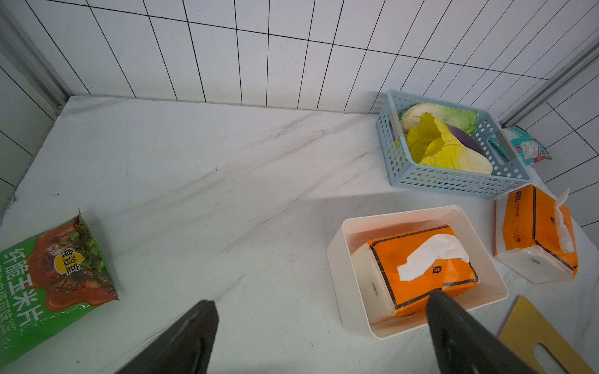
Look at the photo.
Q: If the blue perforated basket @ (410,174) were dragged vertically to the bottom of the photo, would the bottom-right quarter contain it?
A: yes
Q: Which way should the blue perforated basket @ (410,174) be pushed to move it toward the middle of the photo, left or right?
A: left
